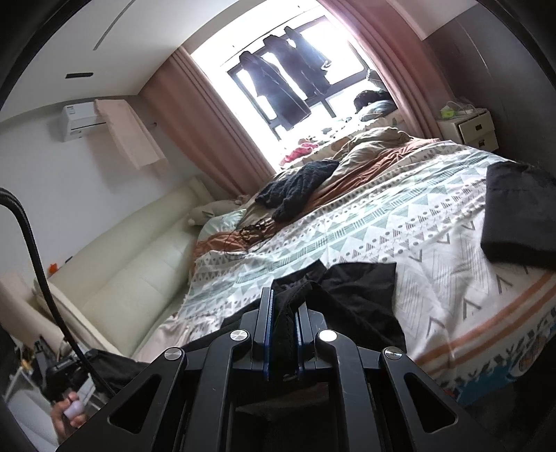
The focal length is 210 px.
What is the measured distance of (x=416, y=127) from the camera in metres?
1.28

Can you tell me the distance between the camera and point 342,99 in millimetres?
2150

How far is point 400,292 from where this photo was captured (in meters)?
0.37

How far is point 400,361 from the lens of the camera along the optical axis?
2.36 inches

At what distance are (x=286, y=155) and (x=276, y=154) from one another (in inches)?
10.70

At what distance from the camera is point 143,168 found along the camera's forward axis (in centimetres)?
162.6

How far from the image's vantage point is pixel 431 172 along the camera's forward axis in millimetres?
650

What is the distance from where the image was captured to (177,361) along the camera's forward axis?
0.06 meters

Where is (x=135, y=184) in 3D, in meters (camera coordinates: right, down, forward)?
(-1.241, -0.470, 1.496)

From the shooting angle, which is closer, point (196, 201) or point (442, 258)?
point (442, 258)

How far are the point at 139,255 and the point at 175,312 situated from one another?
48.4 centimetres

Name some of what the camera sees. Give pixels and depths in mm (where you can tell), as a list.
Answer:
- dark knit garment [299, 184]: 1223 mm
- white nightstand [469, 125]
- folded dark cloth [518, 223]

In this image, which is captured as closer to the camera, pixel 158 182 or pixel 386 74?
pixel 386 74

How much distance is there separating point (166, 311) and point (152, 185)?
45.99 inches

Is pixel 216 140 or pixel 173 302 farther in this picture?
pixel 216 140

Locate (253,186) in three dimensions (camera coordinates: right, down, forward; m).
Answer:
(-0.247, -0.488, 1.940)

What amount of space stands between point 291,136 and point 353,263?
7.342 ft

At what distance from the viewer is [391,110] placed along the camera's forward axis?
1400 mm
